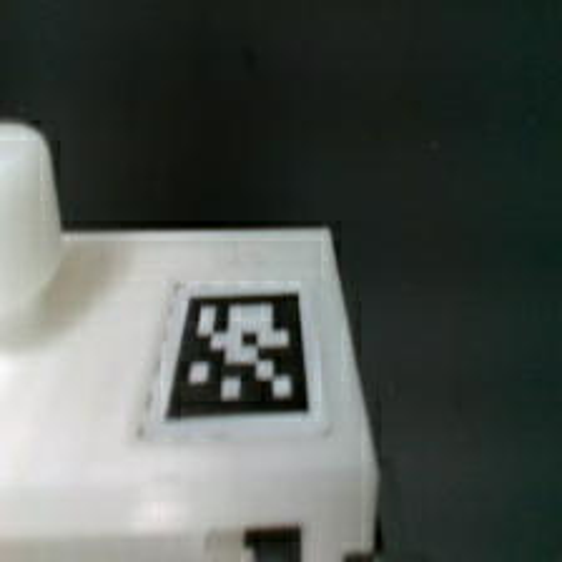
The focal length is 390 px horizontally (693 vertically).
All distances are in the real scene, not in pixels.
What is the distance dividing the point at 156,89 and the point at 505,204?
13.7 cm

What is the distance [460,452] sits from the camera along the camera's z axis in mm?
188

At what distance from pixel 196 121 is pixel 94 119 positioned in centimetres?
3.5

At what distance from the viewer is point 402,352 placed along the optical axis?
172 millimetres

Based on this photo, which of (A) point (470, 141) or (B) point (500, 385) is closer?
(A) point (470, 141)

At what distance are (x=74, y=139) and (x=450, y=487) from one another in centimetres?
18.4

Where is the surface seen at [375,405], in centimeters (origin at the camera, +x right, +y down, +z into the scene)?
(4.0, 3.2, 17.8)

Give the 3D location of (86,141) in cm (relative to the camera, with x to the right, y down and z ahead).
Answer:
(-7.0, -2.7, 14.0)

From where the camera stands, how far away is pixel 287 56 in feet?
0.458

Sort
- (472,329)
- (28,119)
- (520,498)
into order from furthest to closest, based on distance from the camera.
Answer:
(520,498) > (472,329) > (28,119)

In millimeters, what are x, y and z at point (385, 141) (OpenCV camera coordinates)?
(38, -29, 150)

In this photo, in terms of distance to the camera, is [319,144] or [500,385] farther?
[500,385]

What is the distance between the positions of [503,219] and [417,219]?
1.42 inches

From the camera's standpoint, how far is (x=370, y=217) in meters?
0.156

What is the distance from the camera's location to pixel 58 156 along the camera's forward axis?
0.141 metres

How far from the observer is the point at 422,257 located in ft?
0.533

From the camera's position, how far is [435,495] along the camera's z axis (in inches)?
7.59

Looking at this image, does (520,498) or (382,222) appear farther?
(520,498)

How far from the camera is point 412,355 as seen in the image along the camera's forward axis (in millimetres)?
173

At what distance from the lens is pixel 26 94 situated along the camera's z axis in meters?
0.135

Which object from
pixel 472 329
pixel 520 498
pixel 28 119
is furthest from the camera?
pixel 520 498

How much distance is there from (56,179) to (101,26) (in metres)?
0.036

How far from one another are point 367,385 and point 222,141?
3.39 inches
